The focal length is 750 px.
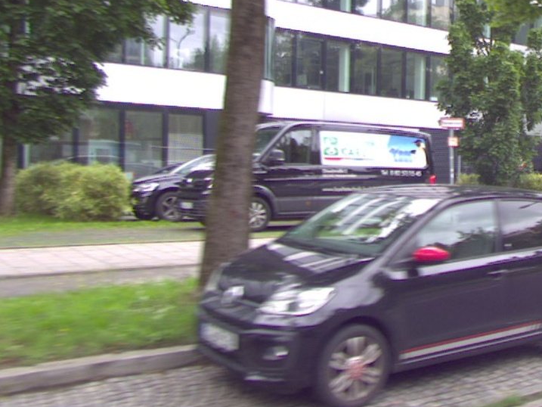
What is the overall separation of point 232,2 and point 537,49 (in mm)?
22271

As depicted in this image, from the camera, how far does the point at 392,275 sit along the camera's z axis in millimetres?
5237

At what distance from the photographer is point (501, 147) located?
2560cm

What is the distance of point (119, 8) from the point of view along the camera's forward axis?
742 inches

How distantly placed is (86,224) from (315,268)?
12262mm

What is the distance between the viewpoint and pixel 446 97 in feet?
91.9

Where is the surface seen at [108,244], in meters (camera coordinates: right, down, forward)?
(-2.40, 0.59, 12.26)

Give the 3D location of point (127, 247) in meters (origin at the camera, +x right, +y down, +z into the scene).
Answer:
(-2.05, 0.63, 11.83)

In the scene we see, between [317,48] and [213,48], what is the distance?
13.8 feet

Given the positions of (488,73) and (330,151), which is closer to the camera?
(330,151)

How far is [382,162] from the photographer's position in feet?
55.0

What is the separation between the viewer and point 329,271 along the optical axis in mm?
5141

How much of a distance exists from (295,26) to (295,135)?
14.2 m

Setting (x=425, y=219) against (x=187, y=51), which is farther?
(x=187, y=51)

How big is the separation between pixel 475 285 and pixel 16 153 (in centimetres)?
2064

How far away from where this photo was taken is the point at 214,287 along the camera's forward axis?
5855mm

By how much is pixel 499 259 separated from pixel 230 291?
2.10 metres

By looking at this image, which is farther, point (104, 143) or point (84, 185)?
point (104, 143)

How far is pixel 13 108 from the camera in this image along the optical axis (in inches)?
789

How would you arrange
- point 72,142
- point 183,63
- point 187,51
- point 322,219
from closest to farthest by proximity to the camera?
point 322,219
point 72,142
point 187,51
point 183,63

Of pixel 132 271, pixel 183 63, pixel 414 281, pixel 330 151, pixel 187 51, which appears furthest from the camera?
pixel 183 63

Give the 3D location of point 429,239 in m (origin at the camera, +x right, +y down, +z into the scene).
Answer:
(1.41, 0.31, 6.57)

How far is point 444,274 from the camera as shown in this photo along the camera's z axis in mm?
5423
